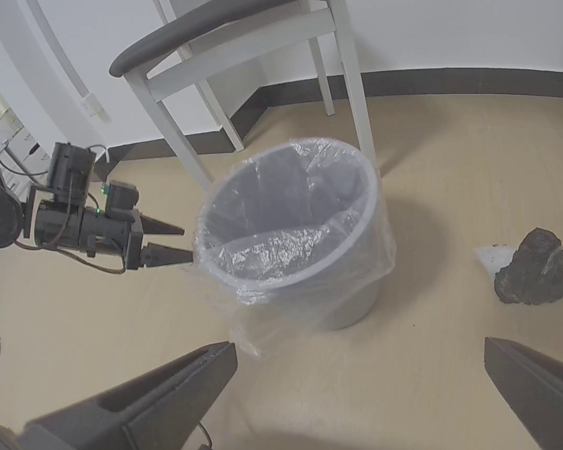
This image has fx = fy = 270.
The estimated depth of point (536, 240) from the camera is 22.8 cm.
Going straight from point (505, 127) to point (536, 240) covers 51.4 cm.
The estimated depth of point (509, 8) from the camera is 42.1 cm.
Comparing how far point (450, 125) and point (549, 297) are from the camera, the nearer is point (549, 297).
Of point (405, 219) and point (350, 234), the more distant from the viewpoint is point (405, 219).
